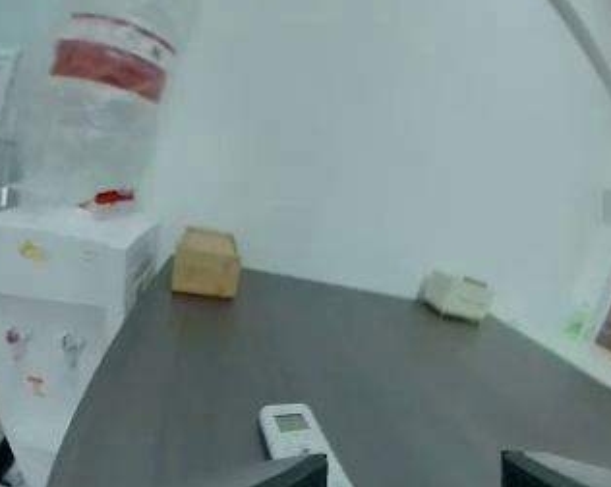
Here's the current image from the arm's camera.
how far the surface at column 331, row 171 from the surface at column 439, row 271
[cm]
46.0 centimeters

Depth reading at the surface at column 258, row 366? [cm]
36.7 centimeters

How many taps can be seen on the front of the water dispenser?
Two taps.

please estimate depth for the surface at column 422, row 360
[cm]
47.7 centimeters

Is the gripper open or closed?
It is open.

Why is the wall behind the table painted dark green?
The wall behind the table is white, not dark green.

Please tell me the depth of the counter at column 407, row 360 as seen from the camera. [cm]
46.6 centimeters

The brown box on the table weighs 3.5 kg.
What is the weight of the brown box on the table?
3.5 kg

